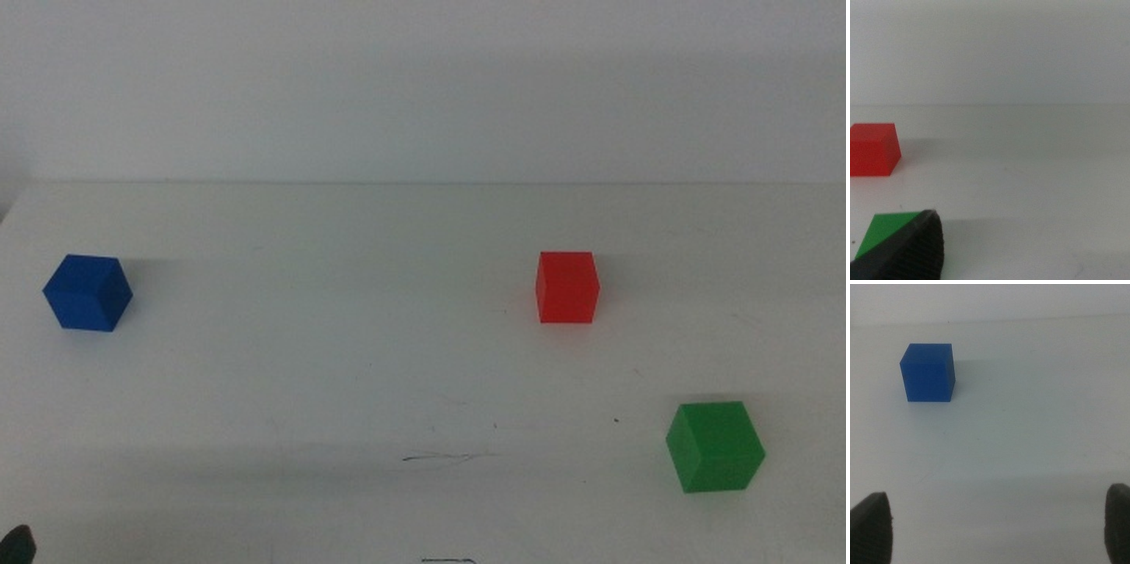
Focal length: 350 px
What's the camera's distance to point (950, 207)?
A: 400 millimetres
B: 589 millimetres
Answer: A
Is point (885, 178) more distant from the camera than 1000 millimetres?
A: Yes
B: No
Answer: B
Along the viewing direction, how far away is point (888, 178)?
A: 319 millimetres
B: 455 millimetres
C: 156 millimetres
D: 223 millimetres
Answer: B
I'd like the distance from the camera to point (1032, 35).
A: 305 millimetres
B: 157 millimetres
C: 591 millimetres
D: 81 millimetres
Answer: C
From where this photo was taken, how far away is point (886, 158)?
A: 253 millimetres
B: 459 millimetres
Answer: B
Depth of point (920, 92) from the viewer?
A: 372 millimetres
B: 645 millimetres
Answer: B
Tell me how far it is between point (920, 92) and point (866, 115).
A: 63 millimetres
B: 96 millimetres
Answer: B
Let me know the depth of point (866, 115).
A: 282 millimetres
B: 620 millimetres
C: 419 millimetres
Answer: B
